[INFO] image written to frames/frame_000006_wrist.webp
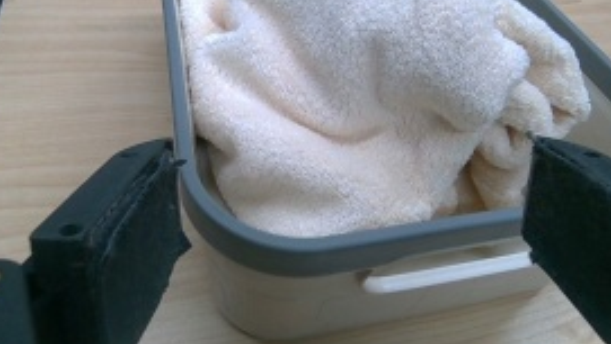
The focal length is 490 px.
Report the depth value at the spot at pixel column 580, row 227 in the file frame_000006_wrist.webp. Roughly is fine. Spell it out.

Three inches.

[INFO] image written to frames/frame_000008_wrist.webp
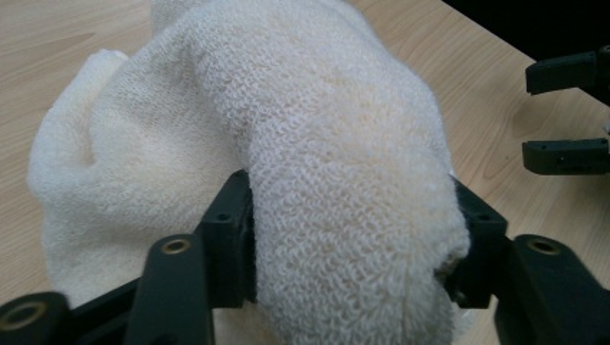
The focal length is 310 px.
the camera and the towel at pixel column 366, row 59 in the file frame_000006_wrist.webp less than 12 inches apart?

Yes.

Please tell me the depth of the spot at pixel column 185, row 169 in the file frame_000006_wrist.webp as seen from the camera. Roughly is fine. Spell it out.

Six inches.

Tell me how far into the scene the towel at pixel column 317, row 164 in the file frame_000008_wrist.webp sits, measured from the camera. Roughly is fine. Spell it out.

Three inches.

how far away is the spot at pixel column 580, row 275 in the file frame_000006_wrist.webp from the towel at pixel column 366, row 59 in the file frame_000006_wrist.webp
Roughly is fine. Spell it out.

Five inches.

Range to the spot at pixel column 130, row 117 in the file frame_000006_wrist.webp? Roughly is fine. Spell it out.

Eleven inches.

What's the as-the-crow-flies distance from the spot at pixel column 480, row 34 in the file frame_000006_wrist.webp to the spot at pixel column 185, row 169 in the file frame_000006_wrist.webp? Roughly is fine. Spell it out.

Four inches.

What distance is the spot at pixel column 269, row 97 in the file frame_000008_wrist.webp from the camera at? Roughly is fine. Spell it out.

Four inches.

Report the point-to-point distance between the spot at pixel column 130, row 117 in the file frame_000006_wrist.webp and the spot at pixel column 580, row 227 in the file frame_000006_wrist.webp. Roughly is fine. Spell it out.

Ten inches.

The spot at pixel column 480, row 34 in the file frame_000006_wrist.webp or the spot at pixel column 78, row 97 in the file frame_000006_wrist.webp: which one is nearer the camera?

The spot at pixel column 480, row 34 in the file frame_000006_wrist.webp.

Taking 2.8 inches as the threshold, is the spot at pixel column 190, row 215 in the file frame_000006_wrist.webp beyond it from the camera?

Yes.

